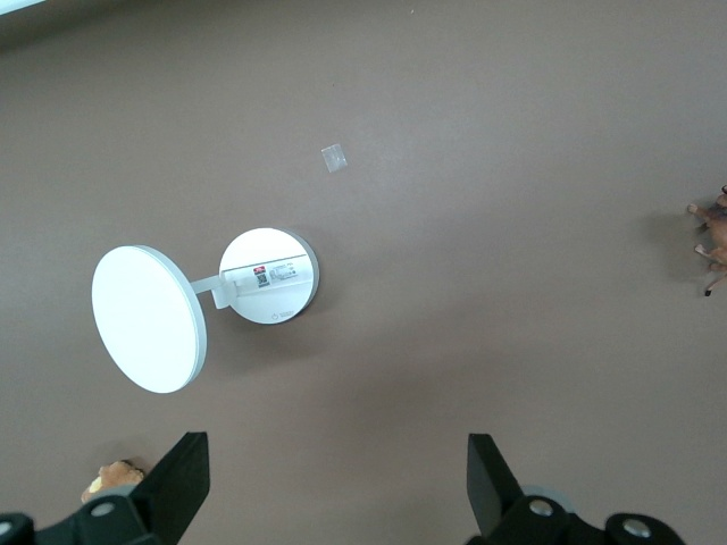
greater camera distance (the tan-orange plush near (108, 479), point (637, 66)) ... tan-orange plush near (108, 479)
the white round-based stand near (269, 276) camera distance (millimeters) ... 539
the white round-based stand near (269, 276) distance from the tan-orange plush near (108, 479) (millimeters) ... 366
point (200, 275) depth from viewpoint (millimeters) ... 573
